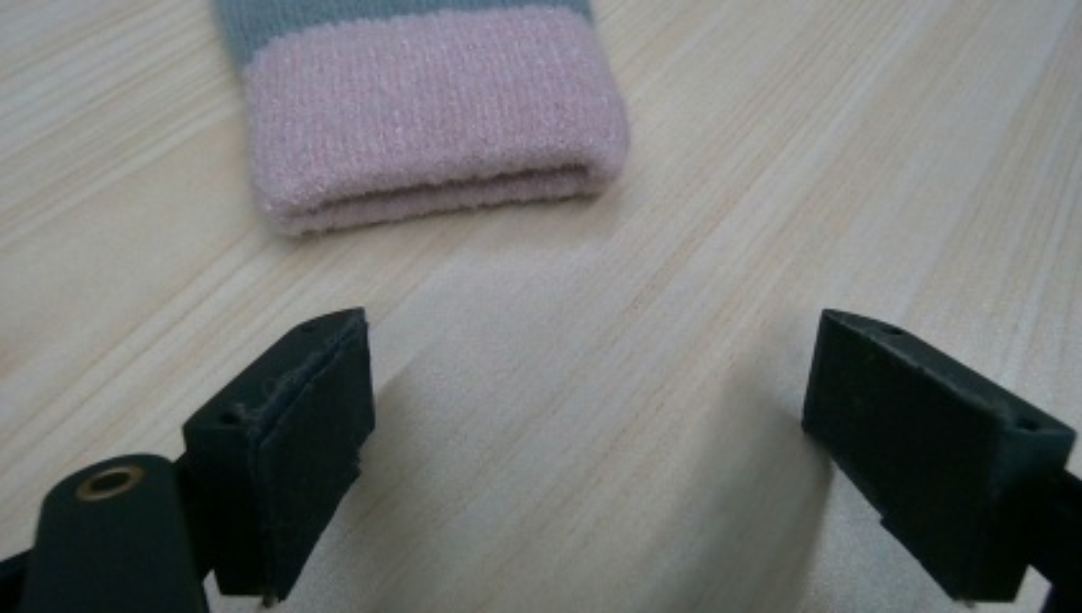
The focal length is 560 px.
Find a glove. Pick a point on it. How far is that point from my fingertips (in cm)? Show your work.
Where the fingertips would meet: at (588, 343), depth ~ 11.4 cm
Glove: at (437, 105), depth ~ 11.6 cm
Ahead = object depth - fingertip depth = 11.6 - 11.4 = 0.2 cm
Right of the fingertips ~ -3.1 cm
Down from the fingertips ~ -5.0 cm
Straight-line distance = sqrt(ahead**2 + right**2 + down**2) = sqrt(0.2**2 + (-3.1)**2 + (-5.0)**2) = 5.9 cm
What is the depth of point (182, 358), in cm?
10.9
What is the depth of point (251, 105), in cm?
12.1
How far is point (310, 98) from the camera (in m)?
0.117
